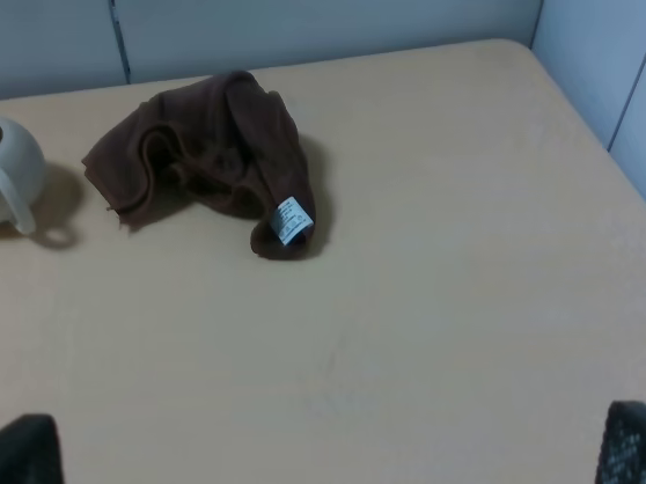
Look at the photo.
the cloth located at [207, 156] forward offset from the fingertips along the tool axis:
42.0 centimeters.
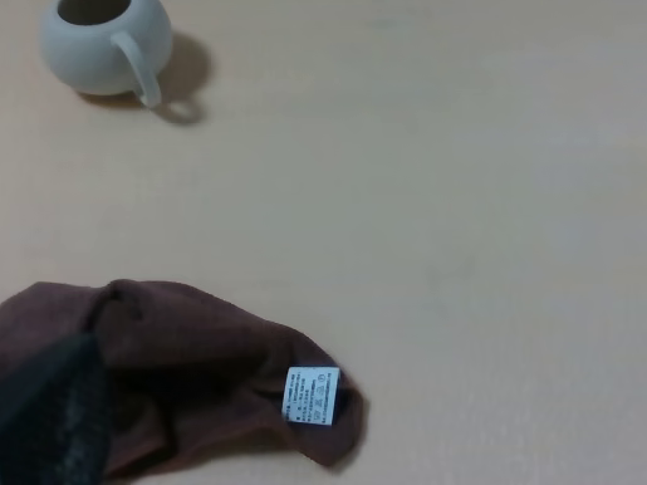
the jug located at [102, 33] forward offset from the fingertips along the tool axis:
40.1 centimeters.
